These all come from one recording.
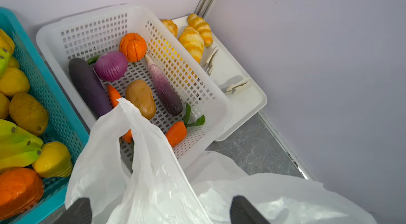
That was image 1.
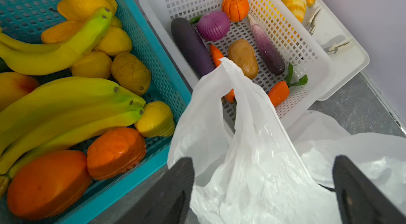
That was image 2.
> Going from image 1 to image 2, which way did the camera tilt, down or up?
Down
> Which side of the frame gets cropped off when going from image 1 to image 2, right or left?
Right
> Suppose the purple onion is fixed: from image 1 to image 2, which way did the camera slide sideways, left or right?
Left
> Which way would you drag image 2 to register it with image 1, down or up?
Down
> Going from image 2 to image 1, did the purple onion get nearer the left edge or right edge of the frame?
Left edge
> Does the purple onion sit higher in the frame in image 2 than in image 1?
Yes
